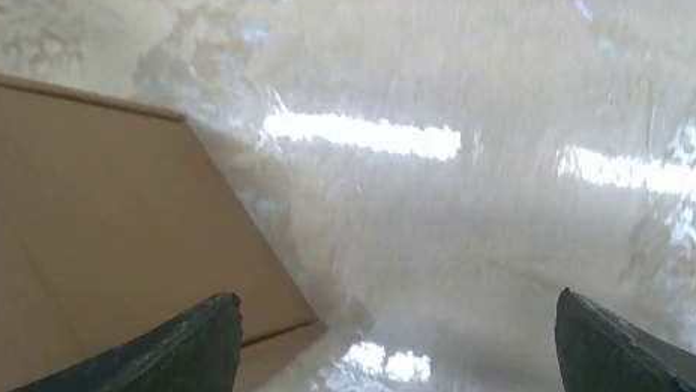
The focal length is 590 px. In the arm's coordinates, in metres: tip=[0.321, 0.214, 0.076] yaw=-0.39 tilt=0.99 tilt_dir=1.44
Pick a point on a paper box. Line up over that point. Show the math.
Paper box: at (58, 226)
Where the gripper would land: (459, 297)
Offset right in the picture ~ -0.084 m
Offset up in the picture ~ 0.020 m
Picture right, in the arm's axes = (cos(yaw), sin(yaw)) = (cos(-0.39), sin(-0.39)) = (0.925, -0.380)
Picture up, in the arm's axes = (-sin(yaw), cos(yaw)) = (0.380, 0.925)
Move = offset right * picture right + offset up * picture up = -0.084 * (0.925, -0.380) + 0.020 * (0.380, 0.925) = (-0.070, 0.050) m
Target = tip + move = (0.321, 0.214) + (-0.070, 0.050) = (0.251, 0.264) m
Length of the move = sqrt((-0.070)**2 + 0.050**2) = 0.086 m
Lined up already (within 0.02 m)? 0.086 >= 0.02, so no
